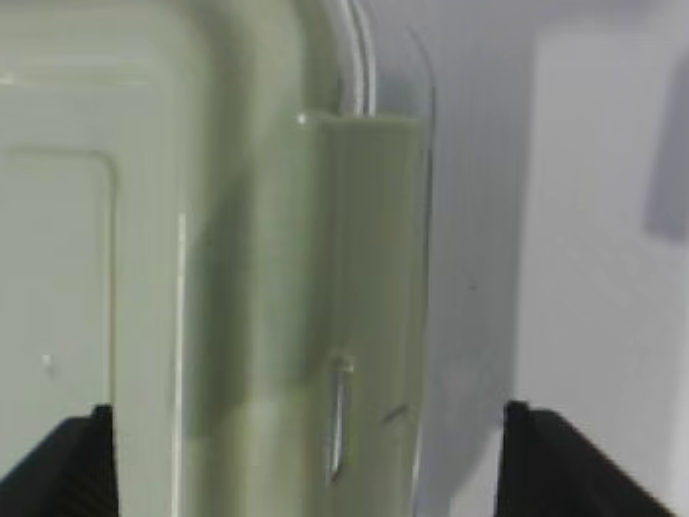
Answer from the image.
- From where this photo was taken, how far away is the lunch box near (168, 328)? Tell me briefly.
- It's about 13.6 cm away.
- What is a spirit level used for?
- It is used to check whether a surface is perfectly horizontal or vertical.
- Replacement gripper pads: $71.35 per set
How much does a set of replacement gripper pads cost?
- $71.35
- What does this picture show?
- A close-up of a pale green plastic container with a clip-like flap on its side, on a light grey surface, with two dark gripper fingers at the bottom of the view.
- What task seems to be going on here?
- Possibly gripping or unlatching a container
